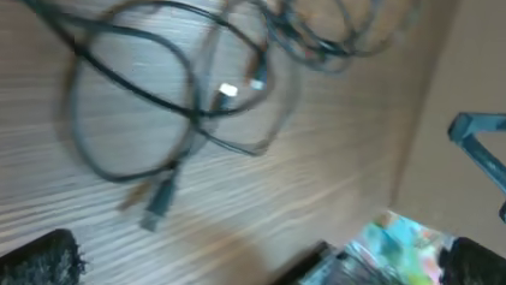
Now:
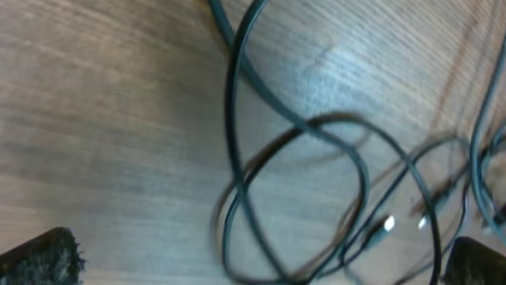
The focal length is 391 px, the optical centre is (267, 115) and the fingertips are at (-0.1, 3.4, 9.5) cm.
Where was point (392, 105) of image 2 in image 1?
out of view
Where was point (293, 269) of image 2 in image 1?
[164, 158]
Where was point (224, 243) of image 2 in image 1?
[82, 152]
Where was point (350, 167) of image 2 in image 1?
[165, 54]
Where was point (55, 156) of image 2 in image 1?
out of view
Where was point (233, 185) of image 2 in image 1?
[66, 96]
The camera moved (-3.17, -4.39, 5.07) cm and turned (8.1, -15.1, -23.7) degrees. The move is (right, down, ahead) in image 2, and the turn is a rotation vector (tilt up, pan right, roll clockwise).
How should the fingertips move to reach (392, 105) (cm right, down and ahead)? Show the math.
In image 1: out of view, so can't triangulate
Depth by eye ≈ 20.9 cm
Right of the camera = (x - centre x) · depth / focal length = (392 - 267) · 20.9 / 391 = 6.7 cm
Down from the camera = (y - centre y) · depth / focal length = (105 - 115) · 20.9 / 391 = -0.5 cm
Offset = (right, down, depth) - fingertips = (6.7, -0.5, 20.9) - (-0.1, 3.4, 9.5) = (6.8, -3.9, 11.4) cm
If I closed now, would that point be between the fingertips? no
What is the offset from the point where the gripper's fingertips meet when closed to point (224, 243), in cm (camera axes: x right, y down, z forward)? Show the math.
In image 1: (82, 152)
Lens distortion: small
With the camera's turn undone = (82, 152) rotated by (-8.1, 15.1, 23.7) degrees = (183, 150)
Parallax in y = 150 - 243 = -93 px
Pixels from centre = 150 - 115 = 35 px
Depth = (focal length · move down - pixels from centre · move ahead) / parallax = (391 · (-4.39) - 35 · 5.07) / (-93) = (-1716.49 - 177.45) / (-93) = -1893.94 / (-93) = 20.4 cm
Right of the camera = (x - centre x) · depth / focal length = (224 - 267) · 20.4 / 391 = -2.2 cm
Down from the camera = (y - centre y) · depth / focal length = (243 - 115) · 20.4 / 391 = 6.7 cm
Offset = (right, down, depth) - fingertips = (-2.2, 6.7, 20.4) - (-0.1, 3.4, 9.5) = (-2.1, 3.3, 10.9) cm
If I closed now, would that point be between the fingertips? no
